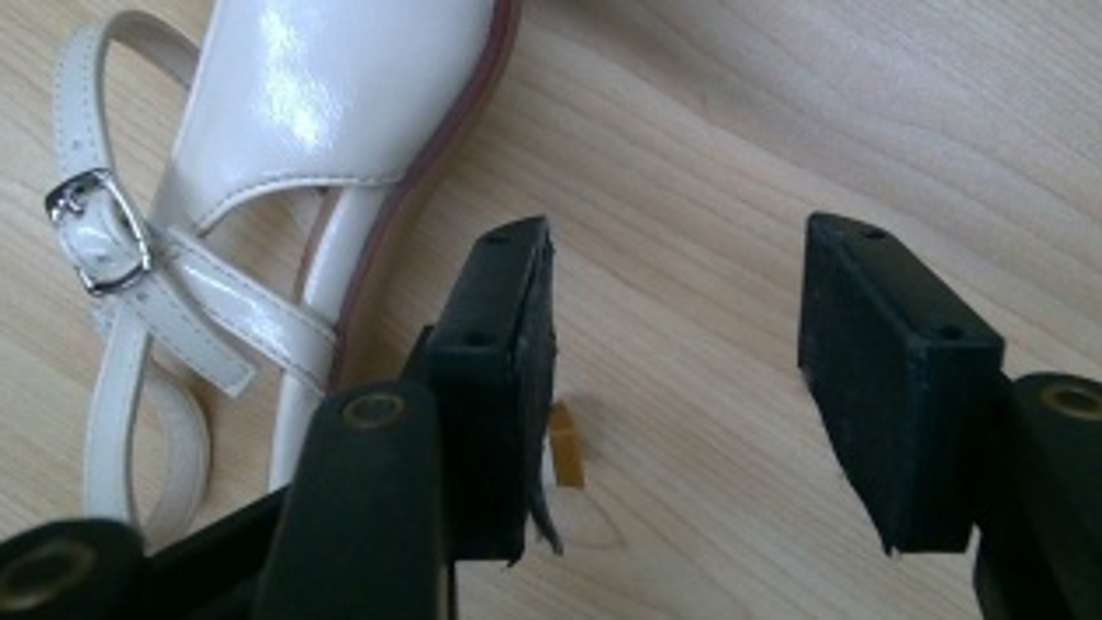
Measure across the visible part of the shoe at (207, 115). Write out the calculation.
Physical span ≈ 6.5 cm
Edges: (71, 45), (407, 218)
Apparent span = √((407 − 71)² + (218 − 45)²) = 378 px
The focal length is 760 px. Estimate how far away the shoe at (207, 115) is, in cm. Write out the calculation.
Distance = focal length × physical span ÷ apparent span = 760 × 6.5 ÷ 378 = 13.1 cm
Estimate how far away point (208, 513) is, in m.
0.183
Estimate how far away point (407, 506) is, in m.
0.058
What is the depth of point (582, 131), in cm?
18.8
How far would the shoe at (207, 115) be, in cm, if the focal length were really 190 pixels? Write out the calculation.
Distance = focal length × physical span ÷ apparent span = 190 × 6.5 ÷ 378 = 3.3 cm
